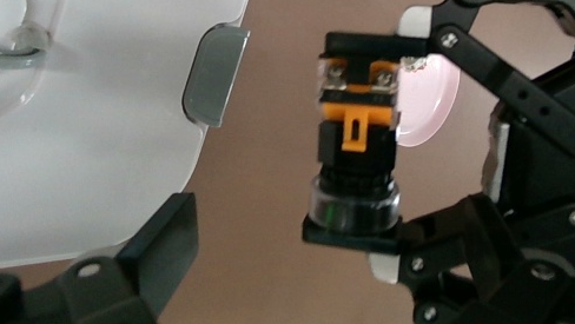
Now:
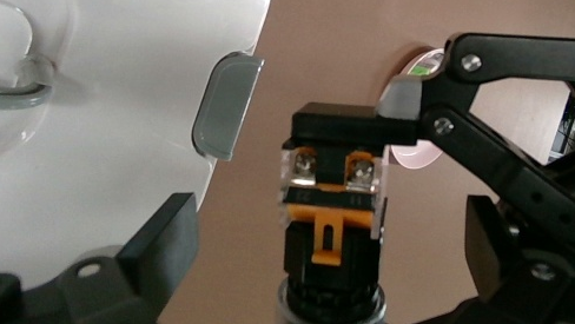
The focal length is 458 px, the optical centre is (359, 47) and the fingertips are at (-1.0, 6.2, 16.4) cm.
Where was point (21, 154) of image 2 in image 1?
[21, 116]
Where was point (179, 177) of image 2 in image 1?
[171, 142]
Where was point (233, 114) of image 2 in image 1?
[222, 83]
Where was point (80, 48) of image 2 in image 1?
[73, 18]
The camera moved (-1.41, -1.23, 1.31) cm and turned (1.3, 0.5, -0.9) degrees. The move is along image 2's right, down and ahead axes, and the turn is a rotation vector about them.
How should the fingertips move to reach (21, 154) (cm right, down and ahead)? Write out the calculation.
Match in image 1: (21, 116)
Lens distortion: small
Without the rotation = (21, 116) rotated by (-1.3, -0.5, 0.9) degrees = (12, 122)
Parallax in y = 122 - 154 = -32 px
Pixels from centre = 122 - 47 = 75 px
Depth = (focal length · move down - pixels from centre · move ahead) / parallax = (458 · (-1.23) - 75 · 1.31) / (-32) = (-563.34 - 98.25) / (-32) = -661.59 / (-32) = 20.7 cm
Right of the camera ≈ -15.5 cm
Down from the camera ≈ 4.9 cm
From the fingertips = (right, down, depth) - fingertips = (-15.5, 4.9, 20.7) - (-1.0, 6.2, 16.4) = (-14.5, -1.3, 4.3) cm
Would closing now pinch that exact spot? no
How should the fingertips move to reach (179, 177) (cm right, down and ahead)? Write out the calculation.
Match in image 1: (171, 142)
Lens distortion: small
Without the rotation = (171, 142) rotated by (-1.3, -0.5, 0.9) degrees = (164, 150)
Parallax in y = 150 - 177 = -27 px
Pixels from centre = 150 - 47 = 103 px
Depth = (focal length · move down - pixels from centre · move ahead) / parallax = (458 · (-1.23) - 103 · 1.31) / (-27) = (-563.34 - 134.93) / (-27) = -698.27 / (-27) = 25.9 cm
Right of the camera = (x - centre x) · depth / focal length = (179 - 359) · 25.9 / 458 = -10.2 cm
Down from the camera = (y - centre y) · depth / focal length = (177 - 47) · 25.9 / 458 = 7.4 cm
From the fingertips = (right, down, depth) - fingertips = (-10.2, 7.4, 25.9) - (-1.0, 6.2, 16.4) = (-9.2, 1.2, 9.5) cm
Would closing now pinch that exact spot? no
